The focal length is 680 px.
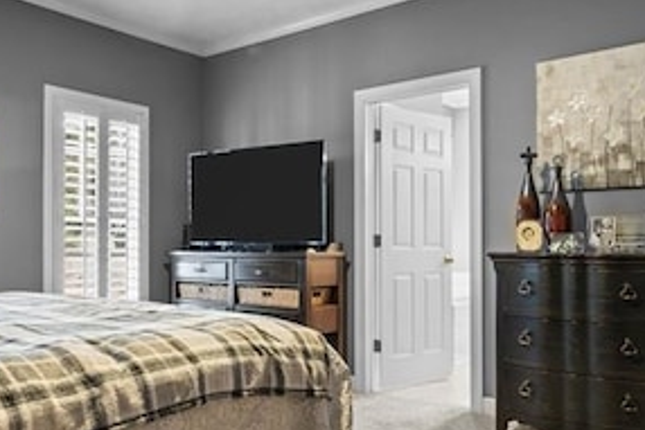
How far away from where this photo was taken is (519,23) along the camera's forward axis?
4.15m

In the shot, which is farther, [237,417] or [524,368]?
[524,368]

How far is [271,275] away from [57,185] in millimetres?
1612

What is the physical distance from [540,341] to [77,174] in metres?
3.28

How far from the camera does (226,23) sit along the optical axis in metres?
5.22

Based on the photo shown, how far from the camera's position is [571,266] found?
3.43 m

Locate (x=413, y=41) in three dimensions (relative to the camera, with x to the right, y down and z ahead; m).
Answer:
(0.60, -1.15, 4.61)

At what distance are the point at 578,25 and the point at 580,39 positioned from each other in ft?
0.26

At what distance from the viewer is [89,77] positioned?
16.2ft

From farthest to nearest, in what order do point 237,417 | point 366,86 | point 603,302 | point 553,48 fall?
point 366,86
point 553,48
point 603,302
point 237,417

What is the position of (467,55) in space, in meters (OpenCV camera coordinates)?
(0.91, -1.00, 4.35)

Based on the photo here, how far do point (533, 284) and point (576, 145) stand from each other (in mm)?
863

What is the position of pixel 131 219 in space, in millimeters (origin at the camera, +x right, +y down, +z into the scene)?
(-1469, 39, 5173)

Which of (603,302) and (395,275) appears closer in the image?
(603,302)

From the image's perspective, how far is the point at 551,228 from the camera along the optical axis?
12.3 ft

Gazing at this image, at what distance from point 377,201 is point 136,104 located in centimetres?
203

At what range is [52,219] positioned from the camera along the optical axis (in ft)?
15.1

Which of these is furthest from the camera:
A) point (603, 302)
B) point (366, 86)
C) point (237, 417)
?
point (366, 86)

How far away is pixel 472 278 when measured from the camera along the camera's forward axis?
14.0 ft

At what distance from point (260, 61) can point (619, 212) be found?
299 cm

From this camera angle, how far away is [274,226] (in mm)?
4955

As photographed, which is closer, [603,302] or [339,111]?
[603,302]

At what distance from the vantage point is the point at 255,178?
5095mm
